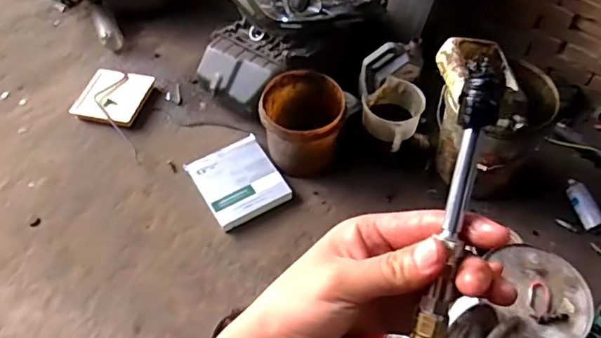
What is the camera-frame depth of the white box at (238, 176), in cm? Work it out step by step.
Edge pixels: (205, 202), (276, 167)
Actual size across the view ≈ 25.9 cm
Size in pixels = √((276 - 205)² + (202 - 167)²) = 79 px
Focal length ≈ 530 px
Depth = focal length · actual size / size in pixels = 530 · 25.9 / 79 = 173.8 cm
